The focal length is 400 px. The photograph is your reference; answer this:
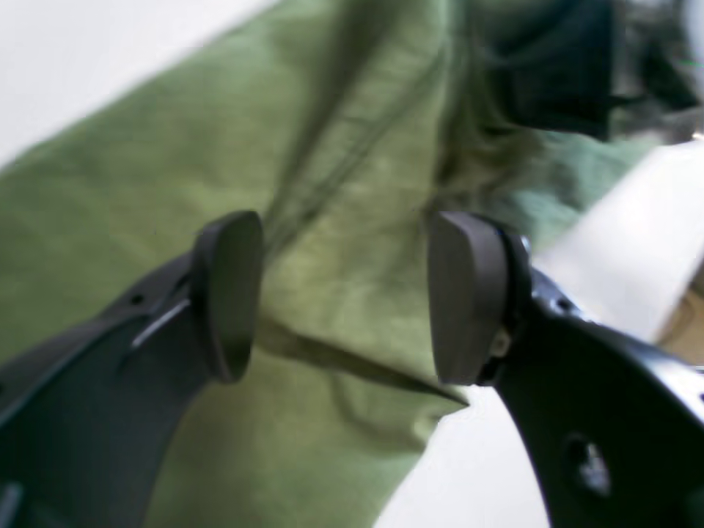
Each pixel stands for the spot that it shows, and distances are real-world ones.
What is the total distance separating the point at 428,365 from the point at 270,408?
0.241 ft

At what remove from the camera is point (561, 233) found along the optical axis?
0.216 metres

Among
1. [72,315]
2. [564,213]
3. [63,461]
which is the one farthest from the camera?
[564,213]

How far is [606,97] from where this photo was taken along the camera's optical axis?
0.540 ft

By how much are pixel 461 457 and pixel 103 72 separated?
9.38 inches

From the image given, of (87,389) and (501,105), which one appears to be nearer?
(87,389)

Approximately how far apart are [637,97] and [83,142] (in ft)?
0.752

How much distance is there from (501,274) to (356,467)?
129 millimetres

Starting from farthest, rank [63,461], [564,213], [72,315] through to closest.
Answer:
[564,213]
[72,315]
[63,461]

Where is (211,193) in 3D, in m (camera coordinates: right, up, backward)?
(-0.064, 0.032, -0.182)

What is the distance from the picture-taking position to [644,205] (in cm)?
23.4

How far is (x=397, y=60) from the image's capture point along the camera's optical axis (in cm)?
20.1

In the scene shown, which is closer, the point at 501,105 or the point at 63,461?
the point at 63,461

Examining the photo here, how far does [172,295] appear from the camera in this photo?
82 millimetres

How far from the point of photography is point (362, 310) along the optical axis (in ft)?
0.610

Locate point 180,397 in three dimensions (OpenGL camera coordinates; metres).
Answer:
(-0.037, -0.029, -0.086)

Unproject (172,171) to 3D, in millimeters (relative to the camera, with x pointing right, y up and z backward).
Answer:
(-80, 42, -179)

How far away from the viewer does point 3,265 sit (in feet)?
0.506

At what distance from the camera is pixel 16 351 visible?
0.150 meters

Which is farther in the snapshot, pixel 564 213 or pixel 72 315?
pixel 564 213

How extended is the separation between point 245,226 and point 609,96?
157 mm

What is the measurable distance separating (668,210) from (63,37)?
33.2cm

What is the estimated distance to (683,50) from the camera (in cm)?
13.9
